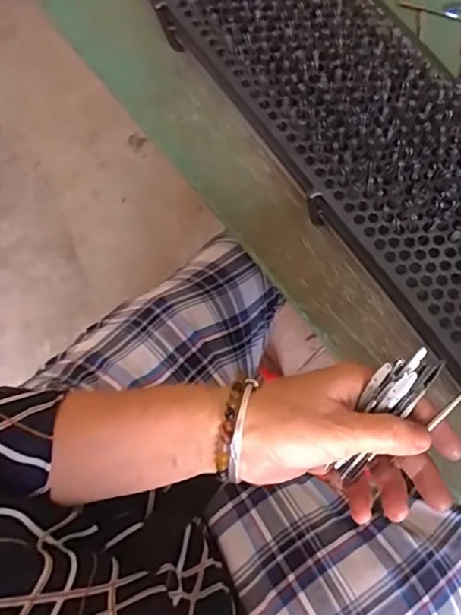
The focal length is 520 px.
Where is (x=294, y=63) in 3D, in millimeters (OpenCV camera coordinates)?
(52, -188, 379)

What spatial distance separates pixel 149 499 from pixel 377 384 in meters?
0.192

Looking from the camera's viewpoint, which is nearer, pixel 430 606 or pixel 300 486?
pixel 430 606

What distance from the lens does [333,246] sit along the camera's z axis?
16.84 inches

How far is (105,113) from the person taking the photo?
1.248 metres

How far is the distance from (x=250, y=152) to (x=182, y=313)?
0.173 metres

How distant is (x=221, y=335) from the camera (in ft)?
1.778

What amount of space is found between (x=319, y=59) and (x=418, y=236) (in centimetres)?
15.8

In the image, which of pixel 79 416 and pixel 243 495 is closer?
pixel 79 416

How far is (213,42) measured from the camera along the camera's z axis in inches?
16.21

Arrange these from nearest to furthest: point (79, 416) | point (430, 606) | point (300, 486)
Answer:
point (79, 416)
point (430, 606)
point (300, 486)

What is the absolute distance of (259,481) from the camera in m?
0.316

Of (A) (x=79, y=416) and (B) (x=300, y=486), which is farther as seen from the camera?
(B) (x=300, y=486)

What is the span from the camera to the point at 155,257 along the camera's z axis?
1.125 m

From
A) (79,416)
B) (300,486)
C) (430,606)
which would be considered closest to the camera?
(79,416)

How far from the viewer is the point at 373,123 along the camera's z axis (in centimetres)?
36.0

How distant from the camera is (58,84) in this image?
1333mm

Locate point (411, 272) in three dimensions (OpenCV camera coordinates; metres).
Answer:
(0.128, -0.026, 0.342)

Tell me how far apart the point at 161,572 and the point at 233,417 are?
14.1 cm

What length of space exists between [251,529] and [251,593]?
4.3cm

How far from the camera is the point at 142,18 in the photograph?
50.1 cm

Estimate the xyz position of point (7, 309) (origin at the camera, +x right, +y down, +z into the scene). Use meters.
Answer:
(-0.443, -0.012, 1.246)

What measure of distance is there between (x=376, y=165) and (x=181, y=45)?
0.240 meters
